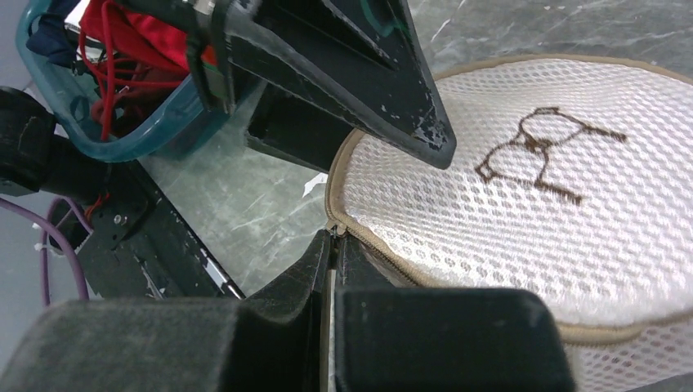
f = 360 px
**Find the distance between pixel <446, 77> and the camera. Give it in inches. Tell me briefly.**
From the viewpoint of this photo, pixel <446, 77> is 6.4 inches away.

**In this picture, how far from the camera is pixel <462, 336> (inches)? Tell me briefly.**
The z-distance from the camera to pixel <462, 336> is 1.2 inches.

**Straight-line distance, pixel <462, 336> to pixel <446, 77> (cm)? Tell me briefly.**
Going straight from pixel <462, 336> to pixel <446, 77> covers 15.0 centimetres.

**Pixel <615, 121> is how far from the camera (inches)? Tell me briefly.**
Pixel <615, 121> sits 5.4 inches from the camera.

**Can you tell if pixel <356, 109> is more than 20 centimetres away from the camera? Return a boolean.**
False

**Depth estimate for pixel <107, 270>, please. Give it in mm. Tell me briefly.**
From where the picture was taken, pixel <107, 270> is about 382 millimetres away.

